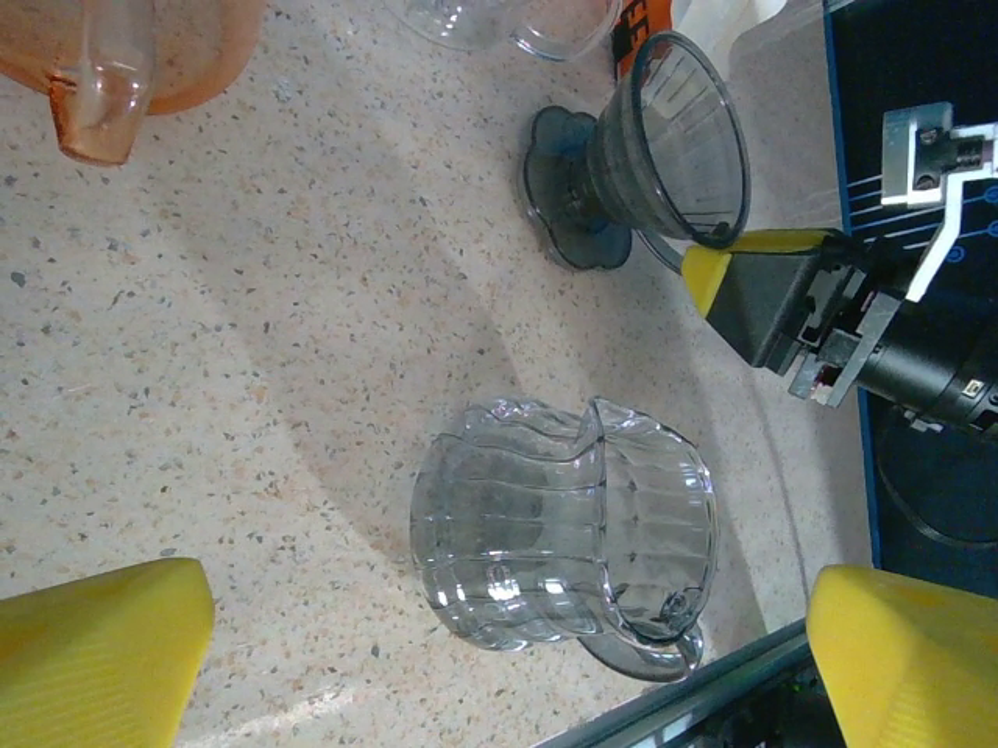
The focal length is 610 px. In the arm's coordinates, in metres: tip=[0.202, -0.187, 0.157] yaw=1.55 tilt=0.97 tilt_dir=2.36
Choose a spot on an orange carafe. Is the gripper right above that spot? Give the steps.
Orange carafe: pixel (113, 63)
Where the gripper would land: (191, 530)
Error right in the image ≈ -0.047 m
Error up in the image ≈ 0.108 m
Image right, in the arm's axes = (cos(yaw), sin(yaw)) = (cos(1.55), sin(1.55)) = (0.021, 1.000)
Image up, in the arm's axes = (-sin(yaw), cos(yaw)) = (-1.000, 0.021)
Move = error right × image right + error up × image up = -0.047 × (0.021, 1.000) + 0.108 × (-1.000, 0.021) = (-0.109, -0.045) m
New position = tip + move = (0.202, -0.187) + (-0.109, -0.045) = (0.093, -0.232) m
Distance to move = √((-0.109)² + (-0.045)²) = 0.118 m
Lined up (within 0.02 m)? 0.118 ≥ 0.02, so no
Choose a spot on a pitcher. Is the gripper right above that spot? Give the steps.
Pitcher: pixel (563, 525)
Where the gripper would land: (191, 530)
Error right in the image ≈ 0.090 m
Error up in the image ≈ 0.002 m
Image right, in the arm's axes = (cos(yaw), sin(yaw)) = (cos(1.55), sin(1.55)) = (0.021, 1.000)
Image up, in the arm's axes = (-sin(yaw), cos(yaw)) = (-1.000, 0.021)
Move = error right × image right + error up × image up = 0.090 × (0.021, 1.000) + 0.002 × (-1.000, 0.021) = (0.000, 0.090) m
New position = tip + move = (0.202, -0.187) + (0.000, 0.090) = (0.202, -0.097) m
Distance to move = √(0.000² + 0.090²) = 0.090 m
Lined up (within 0.02 m)? 0.090 ≥ 0.02, so no
